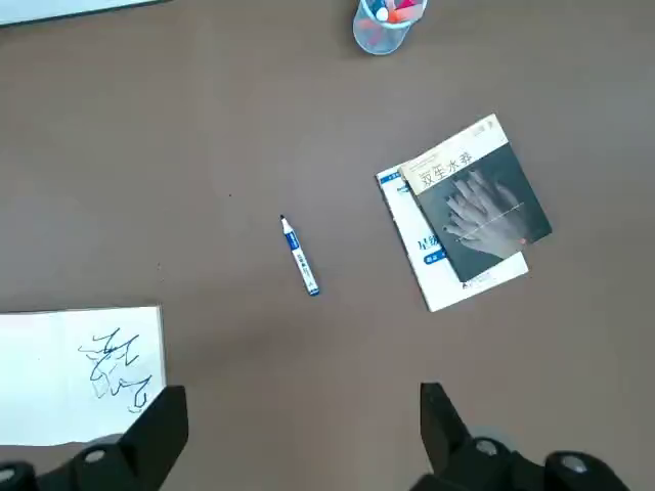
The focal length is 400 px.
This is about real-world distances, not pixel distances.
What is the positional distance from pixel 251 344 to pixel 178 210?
242 millimetres

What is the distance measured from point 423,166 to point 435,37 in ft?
0.68

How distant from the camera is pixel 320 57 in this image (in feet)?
2.01

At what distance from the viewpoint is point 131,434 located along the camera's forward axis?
0.11 m

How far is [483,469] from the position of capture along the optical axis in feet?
0.29

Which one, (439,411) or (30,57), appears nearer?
(439,411)

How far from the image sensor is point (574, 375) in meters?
0.66

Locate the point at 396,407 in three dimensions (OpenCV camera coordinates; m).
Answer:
(0.112, 0.266, 0.654)

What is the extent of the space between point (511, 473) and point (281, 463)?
2.145 ft

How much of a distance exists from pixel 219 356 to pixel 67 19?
22.23 inches

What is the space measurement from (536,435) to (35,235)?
34.62 inches

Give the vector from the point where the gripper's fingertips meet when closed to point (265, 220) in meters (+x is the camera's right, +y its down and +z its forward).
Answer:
(-0.091, -0.097, 0.469)

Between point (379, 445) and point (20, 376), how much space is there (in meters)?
0.58

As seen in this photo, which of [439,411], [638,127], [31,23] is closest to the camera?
[439,411]

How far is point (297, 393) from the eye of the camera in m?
0.65

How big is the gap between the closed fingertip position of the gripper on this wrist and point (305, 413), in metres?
0.54

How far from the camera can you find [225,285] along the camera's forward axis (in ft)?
2.06

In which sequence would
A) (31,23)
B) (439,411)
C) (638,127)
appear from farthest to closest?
(638,127) > (31,23) > (439,411)

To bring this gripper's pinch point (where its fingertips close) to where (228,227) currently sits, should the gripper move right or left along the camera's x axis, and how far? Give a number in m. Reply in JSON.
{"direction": "left", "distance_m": 0.149}

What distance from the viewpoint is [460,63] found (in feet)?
2.04

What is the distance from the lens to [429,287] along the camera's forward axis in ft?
2.08

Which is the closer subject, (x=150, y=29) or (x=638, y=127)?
(x=150, y=29)

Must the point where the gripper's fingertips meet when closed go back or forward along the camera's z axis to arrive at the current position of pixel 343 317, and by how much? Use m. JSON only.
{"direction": "forward", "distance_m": 0.485}

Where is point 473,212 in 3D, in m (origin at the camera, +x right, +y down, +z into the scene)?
(0.224, -0.054, 0.614)

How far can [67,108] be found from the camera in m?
0.60

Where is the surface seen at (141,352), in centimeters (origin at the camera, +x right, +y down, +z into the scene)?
(-29.6, 16.7, 62.4)
